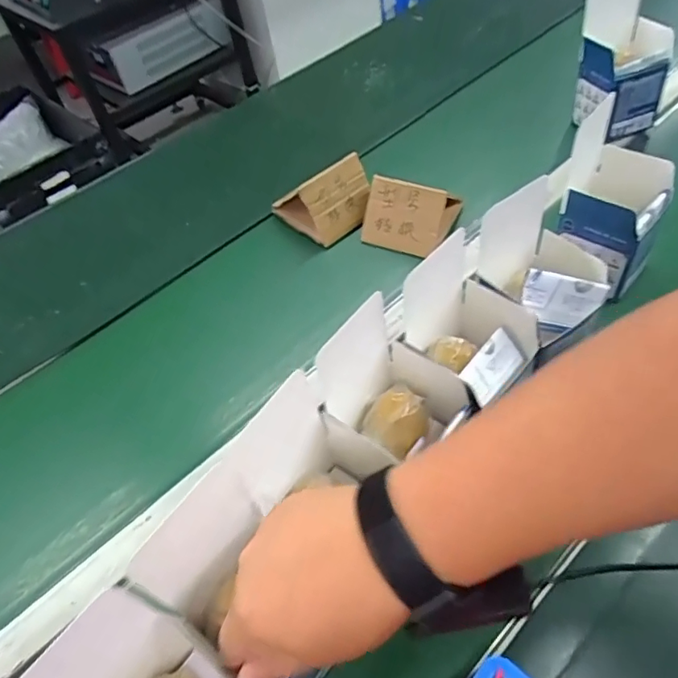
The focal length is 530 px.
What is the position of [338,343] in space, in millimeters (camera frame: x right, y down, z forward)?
(0, 3, 393)

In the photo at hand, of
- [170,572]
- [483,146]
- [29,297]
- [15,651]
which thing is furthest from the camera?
[483,146]

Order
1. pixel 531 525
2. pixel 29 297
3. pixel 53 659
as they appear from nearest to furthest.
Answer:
pixel 531 525
pixel 53 659
pixel 29 297

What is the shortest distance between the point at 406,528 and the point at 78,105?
262.0cm

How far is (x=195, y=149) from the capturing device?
95.1 cm

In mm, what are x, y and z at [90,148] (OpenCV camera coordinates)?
(-808, -619, 1722)

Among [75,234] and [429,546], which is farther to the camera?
[75,234]

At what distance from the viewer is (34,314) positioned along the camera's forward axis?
0.685 m

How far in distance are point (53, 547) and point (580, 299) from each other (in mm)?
533

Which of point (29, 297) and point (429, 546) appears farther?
point (29, 297)

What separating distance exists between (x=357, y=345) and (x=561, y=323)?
19.6 centimetres

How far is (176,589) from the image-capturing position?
33.5 cm

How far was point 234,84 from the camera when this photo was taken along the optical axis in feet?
8.038

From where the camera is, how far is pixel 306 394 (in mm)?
378

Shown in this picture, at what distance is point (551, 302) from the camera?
0.465 m

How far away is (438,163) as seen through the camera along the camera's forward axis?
133.4cm

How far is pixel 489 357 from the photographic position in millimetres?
449

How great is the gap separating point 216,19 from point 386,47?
985mm

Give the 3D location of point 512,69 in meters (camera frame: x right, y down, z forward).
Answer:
(0.330, -0.513, 1.008)

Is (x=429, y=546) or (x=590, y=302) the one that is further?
(x=590, y=302)

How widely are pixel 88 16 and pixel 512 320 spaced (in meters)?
1.867

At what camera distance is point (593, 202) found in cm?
50.5

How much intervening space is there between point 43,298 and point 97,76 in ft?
4.707
